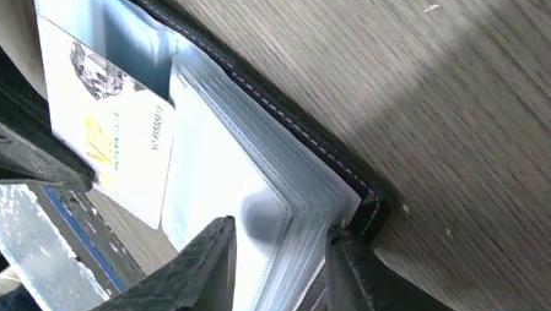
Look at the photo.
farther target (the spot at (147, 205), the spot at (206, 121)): The spot at (147, 205)
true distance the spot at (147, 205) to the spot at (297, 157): 9.1 centimeters
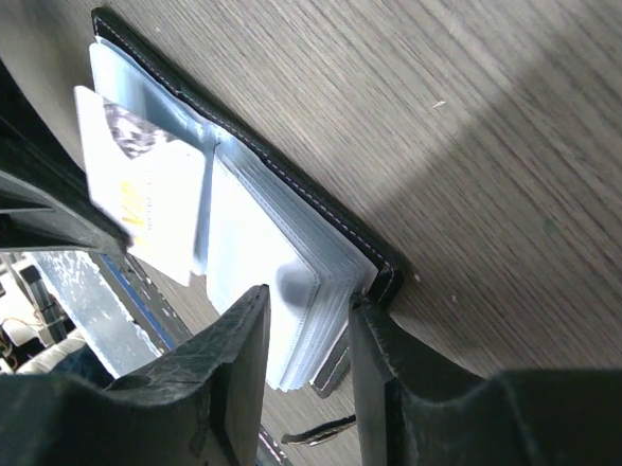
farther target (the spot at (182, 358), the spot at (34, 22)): The spot at (34, 22)
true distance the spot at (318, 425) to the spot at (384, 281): 13.9 centimeters
